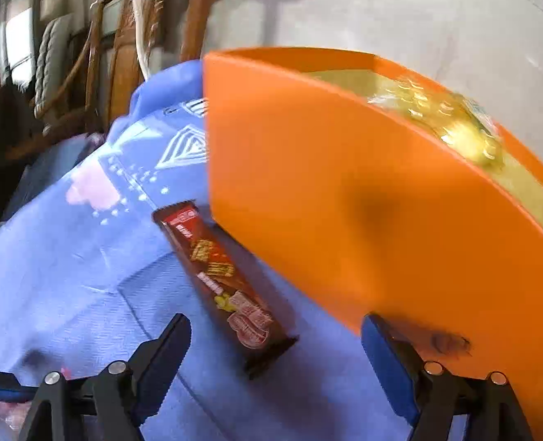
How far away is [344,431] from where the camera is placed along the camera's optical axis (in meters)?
0.10

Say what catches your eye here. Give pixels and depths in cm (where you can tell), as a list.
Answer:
- cloth (69,276): 14.0 cm
- orange box (336,174): 8.9 cm
- brown chocolate bar (226,276): 14.7 cm
- wooden chair (122,51)

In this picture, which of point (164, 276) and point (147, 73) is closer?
point (164, 276)

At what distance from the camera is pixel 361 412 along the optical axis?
10.5cm

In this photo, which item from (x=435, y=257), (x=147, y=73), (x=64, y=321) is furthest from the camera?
(x=147, y=73)

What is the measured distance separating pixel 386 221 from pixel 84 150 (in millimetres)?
657

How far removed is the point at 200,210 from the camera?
0.644 feet

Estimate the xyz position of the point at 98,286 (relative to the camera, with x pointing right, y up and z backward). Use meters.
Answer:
(-0.120, -0.042, -0.140)

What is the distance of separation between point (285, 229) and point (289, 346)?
6.6cm

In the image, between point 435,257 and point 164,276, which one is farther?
point 164,276

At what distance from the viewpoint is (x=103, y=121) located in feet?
2.00

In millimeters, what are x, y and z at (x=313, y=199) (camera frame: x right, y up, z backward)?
(17, 9, -105)

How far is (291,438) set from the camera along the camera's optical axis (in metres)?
0.09

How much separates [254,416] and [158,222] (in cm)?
14.0

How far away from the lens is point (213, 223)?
0.19 meters

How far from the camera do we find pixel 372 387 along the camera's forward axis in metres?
0.12

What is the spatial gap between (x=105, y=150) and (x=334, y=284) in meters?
0.31

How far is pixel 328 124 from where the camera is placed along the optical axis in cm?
8.0
